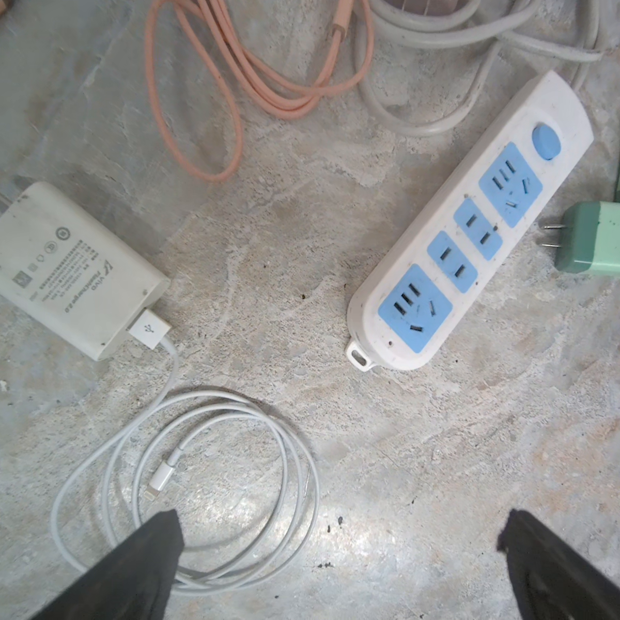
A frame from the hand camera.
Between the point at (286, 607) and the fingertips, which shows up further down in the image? the point at (286, 607)
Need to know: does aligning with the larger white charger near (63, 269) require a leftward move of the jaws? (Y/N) Y
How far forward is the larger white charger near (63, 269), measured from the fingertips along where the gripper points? 7.9 centimetres
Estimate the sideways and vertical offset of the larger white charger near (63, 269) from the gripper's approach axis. 12.0 centimetres left / 4.1 centimetres up
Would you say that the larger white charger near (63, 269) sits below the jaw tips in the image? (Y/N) N
